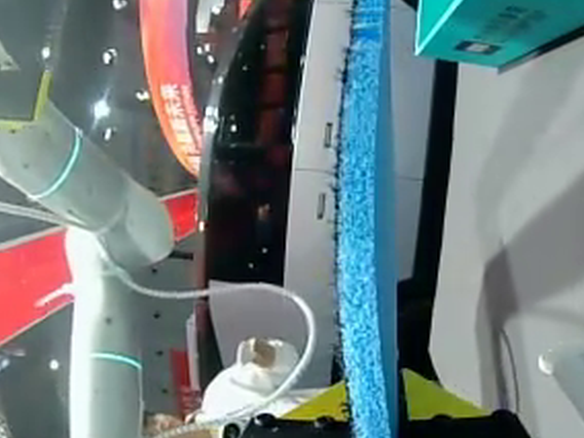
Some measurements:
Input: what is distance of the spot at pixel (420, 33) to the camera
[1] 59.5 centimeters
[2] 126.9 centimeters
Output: [1] 59.5 centimeters
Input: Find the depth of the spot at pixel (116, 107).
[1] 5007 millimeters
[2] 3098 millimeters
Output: [1] 5007 millimeters
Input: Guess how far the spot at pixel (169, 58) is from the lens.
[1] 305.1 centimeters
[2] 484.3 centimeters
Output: [2] 484.3 centimeters
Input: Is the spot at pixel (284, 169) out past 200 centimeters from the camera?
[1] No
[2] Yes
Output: [2] Yes
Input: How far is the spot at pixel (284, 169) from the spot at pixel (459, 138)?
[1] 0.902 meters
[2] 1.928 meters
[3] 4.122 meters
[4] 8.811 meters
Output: [2] 1.928 meters
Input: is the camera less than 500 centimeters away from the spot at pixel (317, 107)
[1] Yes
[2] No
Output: [1] Yes
